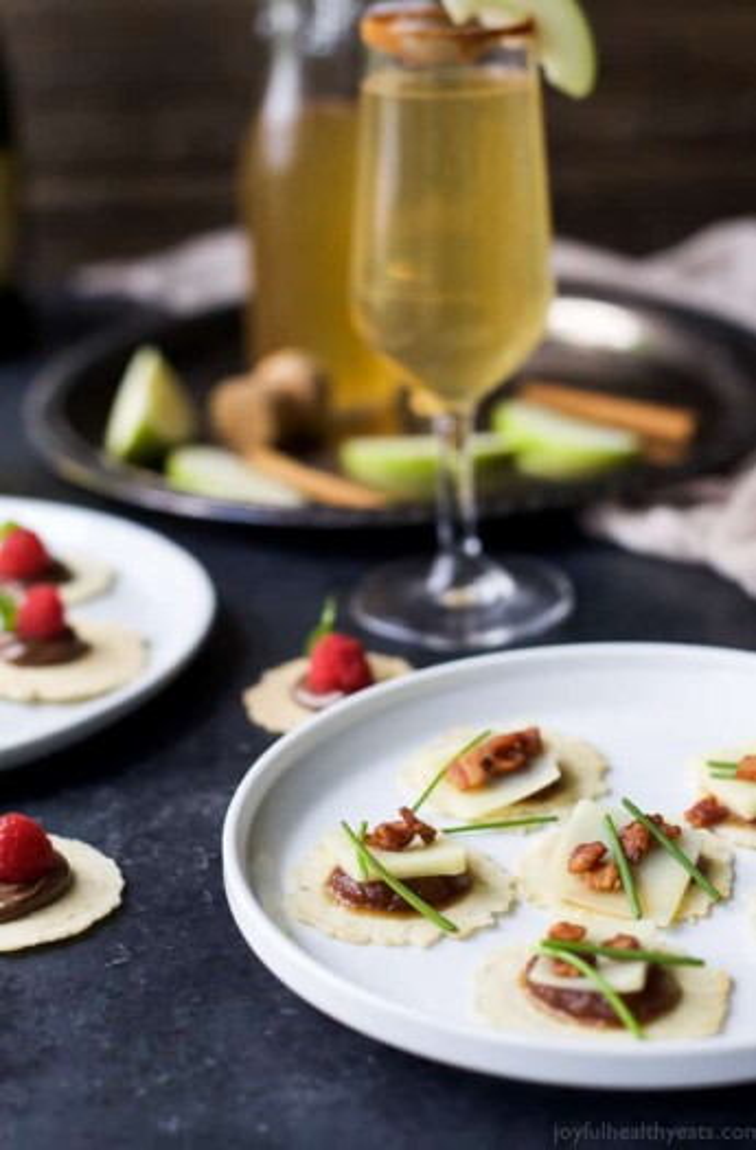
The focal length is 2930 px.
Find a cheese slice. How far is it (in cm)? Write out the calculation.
Position in the image: (647, 872)
Opposite edges: (555, 848), (686, 888)
Apparent size = √((686 − 555)² + (888 − 848)²) = 137 px
Real size ≈ 3.5 cm
Distance from the camera = focal length × real size / apparent size = 2930 × 3.5 / 137 = 74.9 cm
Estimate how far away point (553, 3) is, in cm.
91.0
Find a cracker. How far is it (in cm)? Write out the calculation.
Position in the image: (388, 925)
Opposite edges: (288, 905), (509, 905)
Apparent size = 509 − 288 = 221 px
Real size ≈ 5.7 cm
Distance from the camera = focal length × real size / apparent size = 2930 × 5.7 / 221 = 75.6 cm
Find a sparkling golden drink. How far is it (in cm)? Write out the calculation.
Position in the image: (452, 224)
Opposite edges: (452, 71), (456, 404)
Apparent size = √((456 − 452)² + (404 − 71)²) = 333 px
Real size ≈ 10.8 cm
Distance from the camera = focal length × real size / apparent size = 2930 × 10.8 / 333 = 95.0 cm
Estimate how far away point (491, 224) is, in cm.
94.8
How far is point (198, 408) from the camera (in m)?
1.23
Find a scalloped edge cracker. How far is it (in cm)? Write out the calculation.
Position in the image: (535, 1019)
Opposite edges: (474, 995), (726, 1010)
Apparent size = √((726 − 474)² + (1010 − 995)²) = 252 px
Real size ≈ 6.1 cm
Distance from the camera = focal length × real size / apparent size = 2930 × 6.1 / 252 = 70.9 cm
